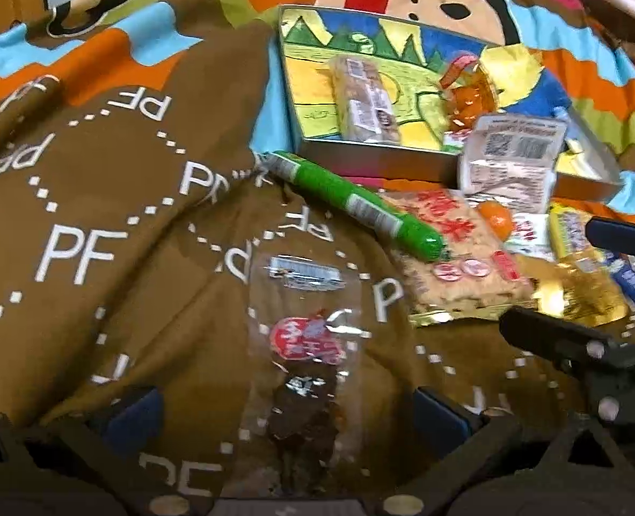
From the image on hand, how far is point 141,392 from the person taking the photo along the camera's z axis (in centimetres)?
11.2

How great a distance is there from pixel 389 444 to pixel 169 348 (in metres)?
0.097

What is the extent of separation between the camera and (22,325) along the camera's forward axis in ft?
0.372

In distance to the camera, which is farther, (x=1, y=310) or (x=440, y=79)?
(x=440, y=79)

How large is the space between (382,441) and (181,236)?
12.6cm

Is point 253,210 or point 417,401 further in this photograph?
point 253,210

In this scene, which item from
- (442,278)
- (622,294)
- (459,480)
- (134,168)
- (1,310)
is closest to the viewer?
(459,480)

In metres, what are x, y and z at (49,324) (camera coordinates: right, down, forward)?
(-0.096, 0.022, 0.118)

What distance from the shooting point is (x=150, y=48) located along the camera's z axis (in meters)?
0.244

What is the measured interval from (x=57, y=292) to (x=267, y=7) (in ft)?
1.336

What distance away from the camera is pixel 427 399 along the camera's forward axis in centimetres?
12.3

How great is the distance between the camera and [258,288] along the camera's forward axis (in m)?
0.178

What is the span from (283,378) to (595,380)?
0.385 feet

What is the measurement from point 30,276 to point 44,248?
0.042ft

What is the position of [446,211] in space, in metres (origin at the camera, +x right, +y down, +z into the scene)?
(0.080, -0.029, 0.238)

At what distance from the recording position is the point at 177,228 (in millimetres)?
173

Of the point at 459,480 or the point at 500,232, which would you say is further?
the point at 500,232

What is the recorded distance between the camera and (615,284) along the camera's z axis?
0.785 ft

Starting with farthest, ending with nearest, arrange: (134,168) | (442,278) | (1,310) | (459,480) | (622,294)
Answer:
(622,294)
(442,278)
(134,168)
(1,310)
(459,480)

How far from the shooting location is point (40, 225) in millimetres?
131

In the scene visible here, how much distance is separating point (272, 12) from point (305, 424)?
0.412m

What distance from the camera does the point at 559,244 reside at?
271 mm

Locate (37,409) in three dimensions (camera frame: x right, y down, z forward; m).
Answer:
(-0.099, 0.052, 0.108)
